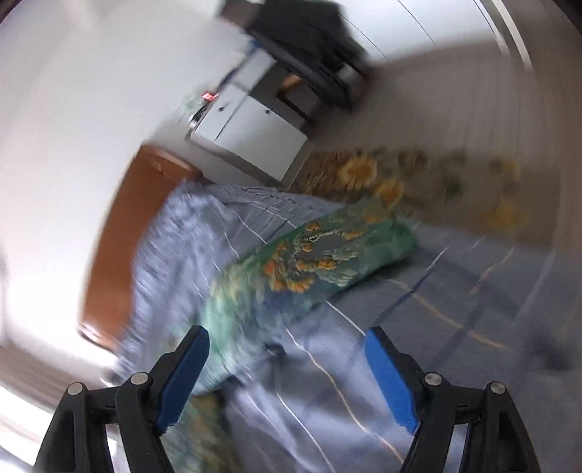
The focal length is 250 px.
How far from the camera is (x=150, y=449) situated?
3.5cm

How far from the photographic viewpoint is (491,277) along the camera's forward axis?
13.4 centimetres

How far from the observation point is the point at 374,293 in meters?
0.181

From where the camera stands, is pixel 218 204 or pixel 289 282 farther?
pixel 218 204

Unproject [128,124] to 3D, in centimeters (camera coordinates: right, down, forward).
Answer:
(-123.7, -91.0, 146.3)

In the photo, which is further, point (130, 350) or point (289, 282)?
point (130, 350)

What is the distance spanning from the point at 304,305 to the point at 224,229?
386 millimetres

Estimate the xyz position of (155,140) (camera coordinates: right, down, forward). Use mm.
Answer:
(-1026, -769, 1595)

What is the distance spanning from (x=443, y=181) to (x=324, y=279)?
0.763 meters

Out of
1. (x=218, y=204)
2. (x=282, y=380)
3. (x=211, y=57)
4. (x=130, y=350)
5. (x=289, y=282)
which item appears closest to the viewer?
(x=282, y=380)

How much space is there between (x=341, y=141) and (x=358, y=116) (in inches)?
8.56

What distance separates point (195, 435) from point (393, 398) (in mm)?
338

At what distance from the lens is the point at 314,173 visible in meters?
1.480

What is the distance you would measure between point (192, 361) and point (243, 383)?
203 millimetres

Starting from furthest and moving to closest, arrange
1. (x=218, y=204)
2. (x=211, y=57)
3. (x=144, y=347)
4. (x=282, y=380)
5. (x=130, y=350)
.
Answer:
1. (x=211, y=57)
2. (x=130, y=350)
3. (x=144, y=347)
4. (x=218, y=204)
5. (x=282, y=380)

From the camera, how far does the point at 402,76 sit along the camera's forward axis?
3.856 feet

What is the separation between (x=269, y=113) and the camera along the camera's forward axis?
1503 mm

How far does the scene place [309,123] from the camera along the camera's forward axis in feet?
6.213

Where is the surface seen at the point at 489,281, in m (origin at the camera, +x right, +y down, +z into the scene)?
(0.143, 0.028, 0.133)

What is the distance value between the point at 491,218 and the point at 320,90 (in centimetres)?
115.8

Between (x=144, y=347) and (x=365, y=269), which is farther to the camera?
(x=144, y=347)

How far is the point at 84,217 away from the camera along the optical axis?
144.2cm

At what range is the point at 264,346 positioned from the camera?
0.245 meters
